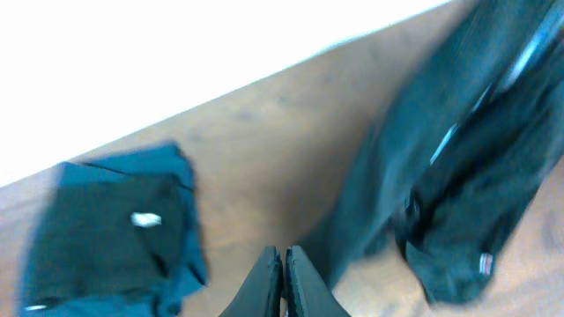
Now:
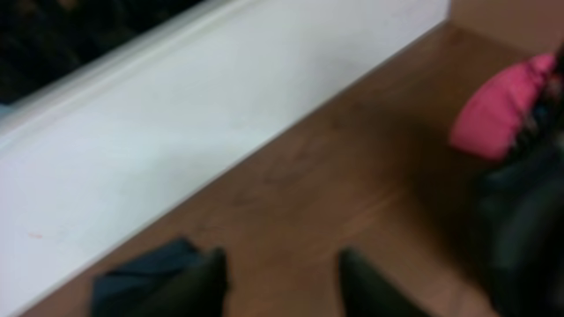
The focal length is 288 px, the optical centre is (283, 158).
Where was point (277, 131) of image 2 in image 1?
[304, 50]
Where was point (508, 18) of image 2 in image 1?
out of view
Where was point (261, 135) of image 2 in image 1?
[285, 48]
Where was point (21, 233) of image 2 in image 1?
out of view
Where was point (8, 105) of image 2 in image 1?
out of view
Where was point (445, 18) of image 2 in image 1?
out of view
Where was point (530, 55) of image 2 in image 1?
out of view
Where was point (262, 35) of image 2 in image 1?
out of view
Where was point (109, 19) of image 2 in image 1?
out of view
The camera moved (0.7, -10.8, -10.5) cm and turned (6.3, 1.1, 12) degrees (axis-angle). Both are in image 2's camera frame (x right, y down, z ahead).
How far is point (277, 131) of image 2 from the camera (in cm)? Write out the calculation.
In image 1: (304, 50)
Lens distortion: small
Corrected for the turn = (304, 50) rotated by (-6.3, -1.1, -12) degrees = (279, 83)
Disparity in y = 83 - 131 = -48 px
Pixels from centre = 83 - 158 = -75 px
Depth = (focal length · move down - pixels from centre · move ahead) / disparity = (288 · (-10.8) - (-75) · (-10.5)) / (-48) = (-3110.4 - 787.5) / (-48) = -3897.9 / (-48) = 81.2 cm
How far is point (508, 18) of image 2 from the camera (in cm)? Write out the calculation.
In image 1: out of view, so can't triangulate
Estimated depth ≈ 79.5 cm
